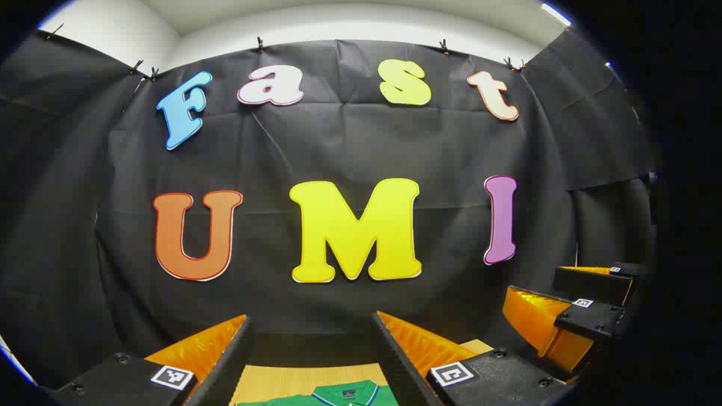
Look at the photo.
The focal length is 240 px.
- how far away is point (274, 395) from the camera in this shot
Answer in cm. Leave out the unit.
= 37.7
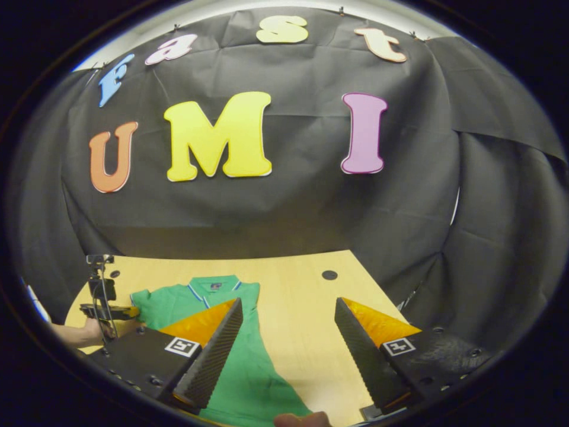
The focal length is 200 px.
- how far away is the booth wall at pixel (293, 201) from the camera in this shot
Answer in cm. Leave out the unit.
= 58.9
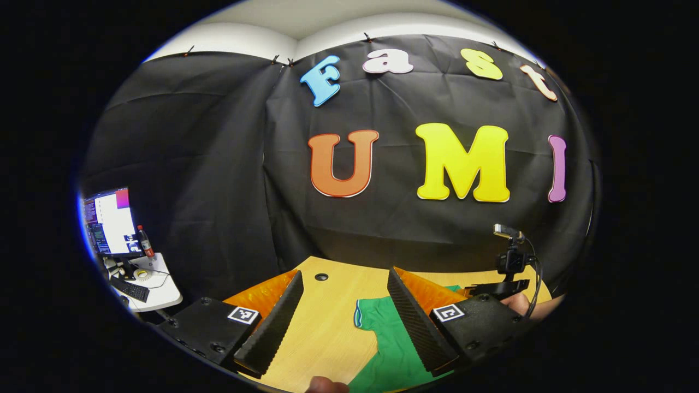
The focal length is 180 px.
- how far away is point (395, 166) from the camera in this shot
Answer in cm. Leave out the unit.
= 57.5
